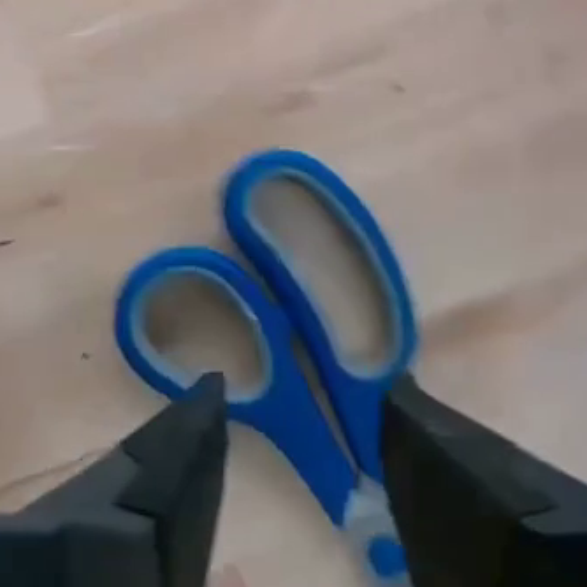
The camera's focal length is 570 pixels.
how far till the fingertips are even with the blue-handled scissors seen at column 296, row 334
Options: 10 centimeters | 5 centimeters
5 centimeters

